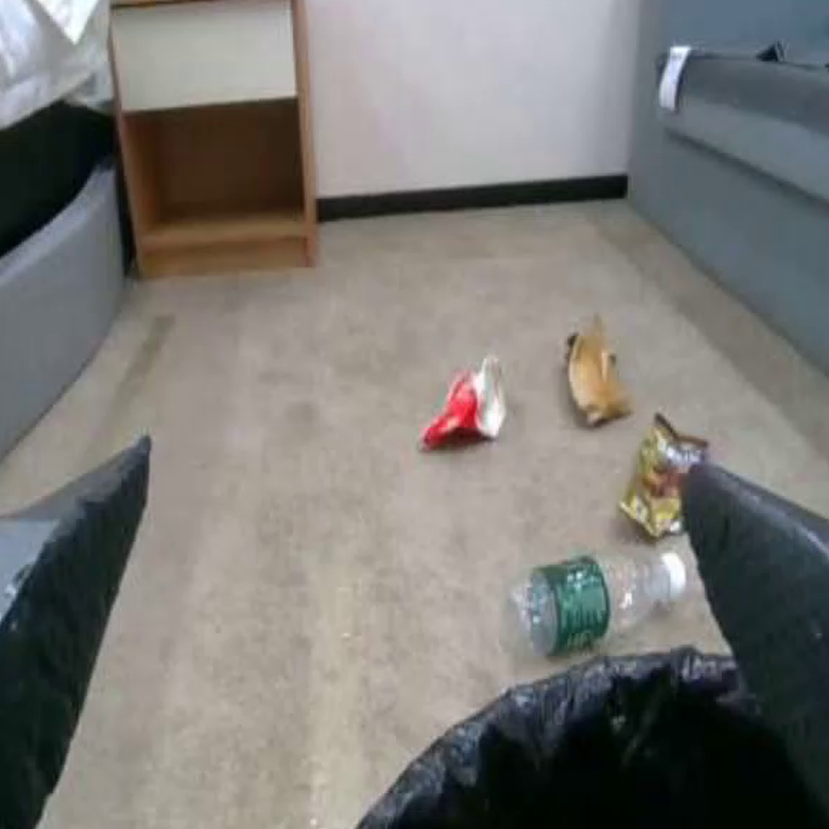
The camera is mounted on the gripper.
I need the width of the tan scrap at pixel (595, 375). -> 7.7 cm
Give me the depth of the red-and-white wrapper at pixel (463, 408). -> 93.8 cm
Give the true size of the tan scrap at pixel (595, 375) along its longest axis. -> 14.5 cm
